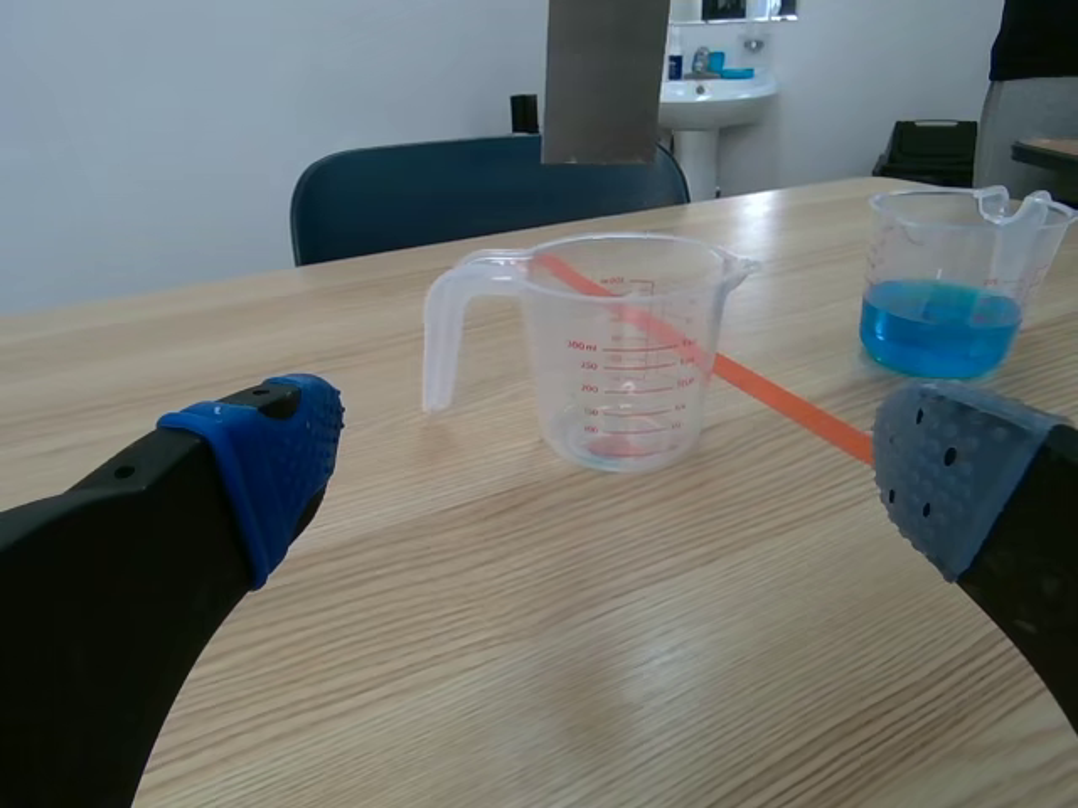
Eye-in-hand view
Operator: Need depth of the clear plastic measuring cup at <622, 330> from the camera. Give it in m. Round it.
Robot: around 0.25 m
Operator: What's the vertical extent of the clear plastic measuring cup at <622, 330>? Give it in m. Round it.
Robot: around 0.09 m
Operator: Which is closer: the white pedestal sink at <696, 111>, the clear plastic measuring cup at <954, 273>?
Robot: the clear plastic measuring cup
